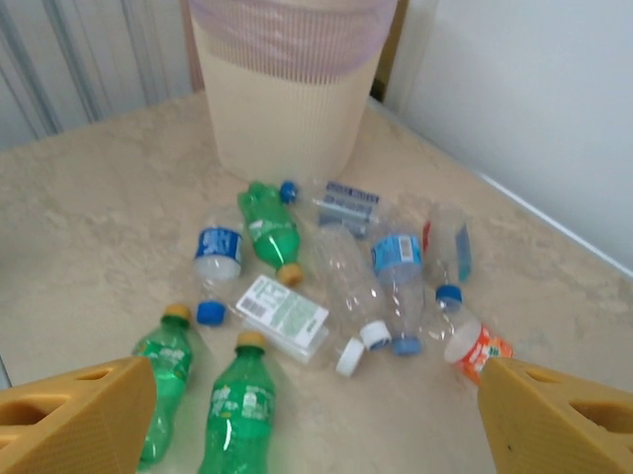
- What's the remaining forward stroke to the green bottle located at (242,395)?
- 17.9 cm
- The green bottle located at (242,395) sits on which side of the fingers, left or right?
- left
